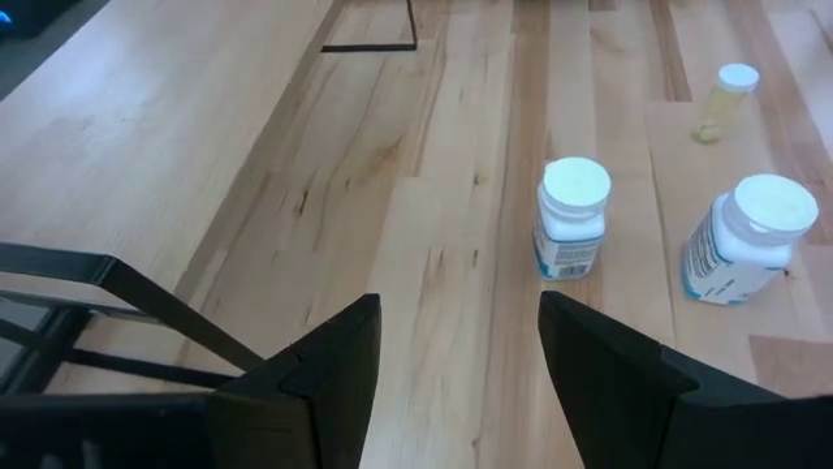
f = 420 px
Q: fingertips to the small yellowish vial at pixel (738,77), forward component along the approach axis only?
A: 24 cm forward.
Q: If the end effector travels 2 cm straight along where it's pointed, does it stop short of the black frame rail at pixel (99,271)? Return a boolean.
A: True
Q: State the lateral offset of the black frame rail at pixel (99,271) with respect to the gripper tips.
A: Probably 12 cm to the left.
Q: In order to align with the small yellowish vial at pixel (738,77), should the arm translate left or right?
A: It's right for the small yellowish vial at pixel (738,77).
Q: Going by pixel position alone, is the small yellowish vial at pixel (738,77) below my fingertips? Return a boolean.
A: False.
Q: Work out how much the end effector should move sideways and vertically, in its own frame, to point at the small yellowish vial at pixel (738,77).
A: To line the gripper up with the small yellowish vial at pixel (738,77) in its own frame, it should move 23 cm to the right and 6 cm up.
